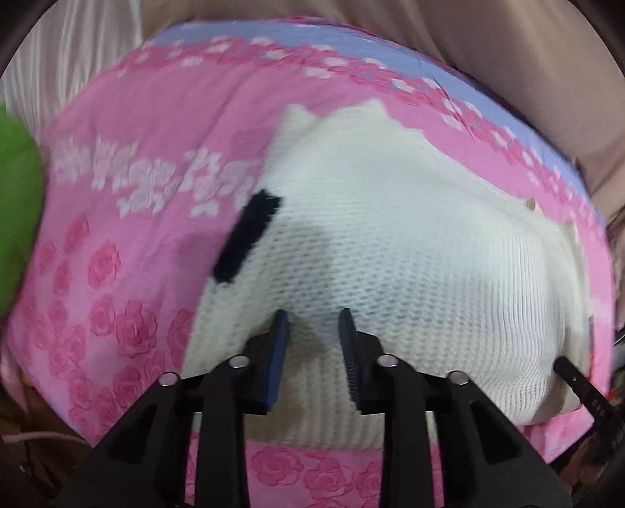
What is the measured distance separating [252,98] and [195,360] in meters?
0.24

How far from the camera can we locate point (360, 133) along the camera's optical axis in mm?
170

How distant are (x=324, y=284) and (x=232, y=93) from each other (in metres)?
0.23

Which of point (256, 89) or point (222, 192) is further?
point (256, 89)

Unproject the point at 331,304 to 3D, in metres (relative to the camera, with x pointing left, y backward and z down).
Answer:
(-0.011, -0.122, 0.025)

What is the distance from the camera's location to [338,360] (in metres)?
0.11

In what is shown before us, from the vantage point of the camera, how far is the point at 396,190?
6.17 inches

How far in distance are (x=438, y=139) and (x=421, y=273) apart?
194mm

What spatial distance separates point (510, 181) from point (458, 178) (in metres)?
0.15

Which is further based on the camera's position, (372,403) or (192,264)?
(192,264)

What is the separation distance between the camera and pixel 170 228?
0.15 meters

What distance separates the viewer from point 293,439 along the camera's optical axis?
97mm

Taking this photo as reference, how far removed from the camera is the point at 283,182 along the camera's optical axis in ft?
0.44

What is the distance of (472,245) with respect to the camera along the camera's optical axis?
0.15 metres

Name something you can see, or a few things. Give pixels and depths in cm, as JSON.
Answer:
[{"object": "white knit sweater", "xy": [391, 250], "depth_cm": 13.8}, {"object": "pink floral sheet", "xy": [129, 129], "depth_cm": 17.6}]

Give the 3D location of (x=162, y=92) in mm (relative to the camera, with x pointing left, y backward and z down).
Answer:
(182, -202, -199)

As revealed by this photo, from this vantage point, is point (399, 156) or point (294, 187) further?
point (399, 156)

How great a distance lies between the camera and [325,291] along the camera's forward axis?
12.4cm
